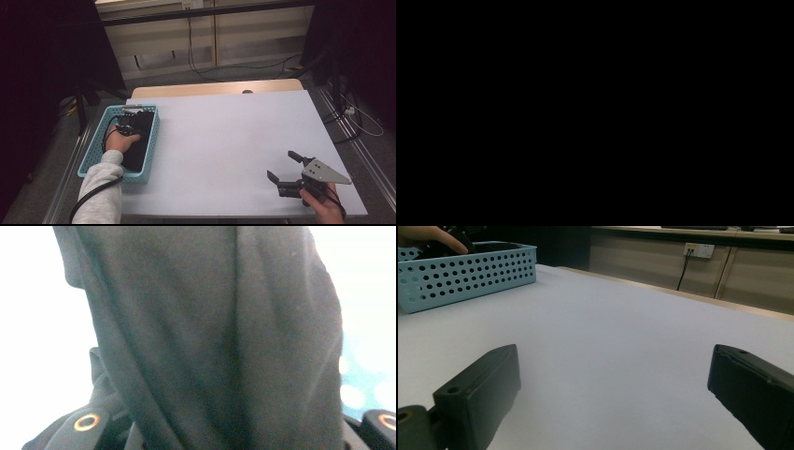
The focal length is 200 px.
Input: Is pixel column 353, row 387 in front of pixel column 378, row 260, as seen from the camera? Write 1 for yes and 0 for no.
Output: 1
Input: What distance separates pixel column 368, row 382 from the camera? Report lengths in centimeters.
Output: In this image, the depth of pixel column 368, row 382 is roughly 13.0 centimeters.
Input: At what distance from the camera does pixel column 351, row 282 appear? Report lengths in centimeters.
Output: Pixel column 351, row 282 has a depth from the camera of 15.5 centimeters.
Input: I'm wondering how far pixel column 386, row 338 is from pixel column 368, row 382. Report lengths in centimeters.
Output: The segment joining pixel column 368, row 382 and pixel column 386, row 338 has a length of 4.3 centimeters.
Input: Compute the depth of pixel column 391, row 347 in camera coordinates. Report lengths in centimeters.
Output: Pixel column 391, row 347 sits 14.6 centimeters from the camera.
Input: Depth to pixel column 360, row 318, please. Report lengths in centimeters.
Output: The range from the camera to pixel column 360, row 318 is 14.8 centimeters.
Input: What's the z-distance of pixel column 386, row 338 from the camera? Report lengths in centimeters.
Output: The z-distance from the camera to pixel column 386, row 338 is 14.8 centimeters.
Input: Measure pixel column 351, row 282 to pixel column 378, row 260, straight line. Report lengths in centimeters.
Output: The real-world distance between pixel column 351, row 282 and pixel column 378, row 260 is approximately 3.7 centimeters.
